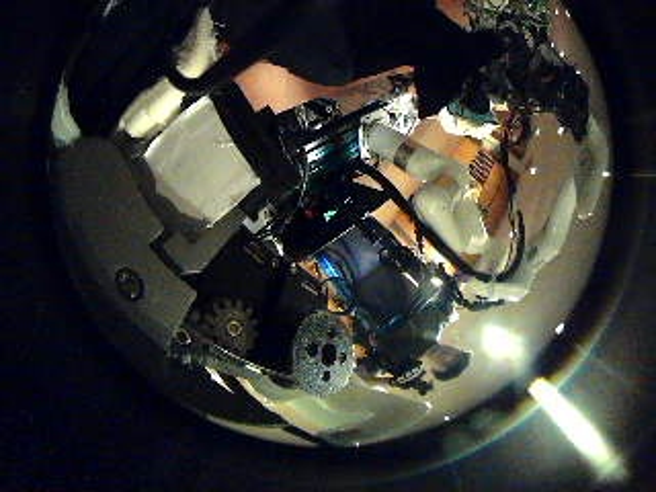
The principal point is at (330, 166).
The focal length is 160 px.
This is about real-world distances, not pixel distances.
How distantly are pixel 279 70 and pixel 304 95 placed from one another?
2.38 inches

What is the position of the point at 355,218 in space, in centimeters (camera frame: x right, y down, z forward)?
(6.2, 12.8, 36.6)

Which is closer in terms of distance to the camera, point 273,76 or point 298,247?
point 273,76

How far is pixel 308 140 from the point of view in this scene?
0.39 metres

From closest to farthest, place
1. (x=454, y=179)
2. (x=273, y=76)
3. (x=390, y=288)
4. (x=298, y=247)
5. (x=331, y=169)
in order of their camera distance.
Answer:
(x=273, y=76)
(x=454, y=179)
(x=298, y=247)
(x=331, y=169)
(x=390, y=288)

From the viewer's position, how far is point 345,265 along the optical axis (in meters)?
0.69

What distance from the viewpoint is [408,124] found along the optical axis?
151.8cm

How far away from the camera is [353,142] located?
47.0 cm

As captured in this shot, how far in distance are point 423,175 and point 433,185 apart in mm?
56

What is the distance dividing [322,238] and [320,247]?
1.15 inches

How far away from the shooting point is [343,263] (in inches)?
27.27

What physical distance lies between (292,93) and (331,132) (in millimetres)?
181

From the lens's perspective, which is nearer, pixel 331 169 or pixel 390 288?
pixel 331 169

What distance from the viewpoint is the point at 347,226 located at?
400 millimetres

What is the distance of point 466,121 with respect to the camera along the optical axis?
840mm

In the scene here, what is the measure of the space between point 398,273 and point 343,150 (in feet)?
2.16

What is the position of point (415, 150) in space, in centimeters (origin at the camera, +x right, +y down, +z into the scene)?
(21.6, -3.9, 36.4)

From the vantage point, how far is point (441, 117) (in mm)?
954

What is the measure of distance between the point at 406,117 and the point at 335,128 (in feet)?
4.68

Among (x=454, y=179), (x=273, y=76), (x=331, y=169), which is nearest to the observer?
(x=273, y=76)

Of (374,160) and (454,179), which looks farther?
(374,160)

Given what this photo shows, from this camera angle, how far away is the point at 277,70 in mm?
203

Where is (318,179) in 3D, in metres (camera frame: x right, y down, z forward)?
(-0.036, 0.041, 0.477)
